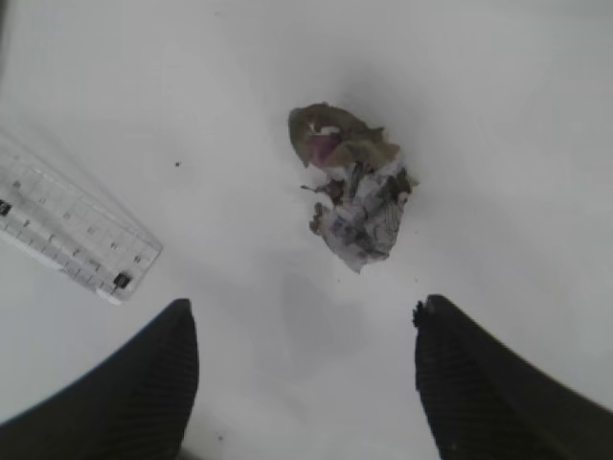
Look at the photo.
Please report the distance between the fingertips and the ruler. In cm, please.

11.5

